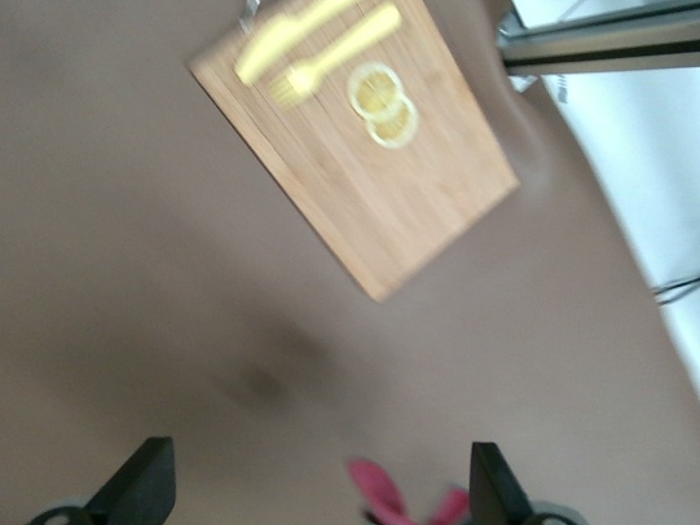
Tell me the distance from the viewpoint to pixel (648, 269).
78.2 centimetres

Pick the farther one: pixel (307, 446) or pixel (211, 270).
Pixel (307, 446)

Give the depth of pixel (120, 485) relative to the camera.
12.2 centimetres

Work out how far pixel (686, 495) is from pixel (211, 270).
107.7 centimetres

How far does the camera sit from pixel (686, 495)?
101.2 centimetres

